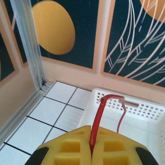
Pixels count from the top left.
- How far is the spot at column 49, row 20 from where the picture was taken, in millimetres? Digits only.
= 440
- Estimate the camera's range to the spot at column 138, row 63. Use millimetres. Digits only.
= 418
- In this picture, how far from the camera is the spot at column 134, row 43, in millimetres? Digits only.
= 384
- What is the direct line distance between the spot at column 5, row 120 and the spot at column 49, row 20, in millimetres? Digits only.
= 369
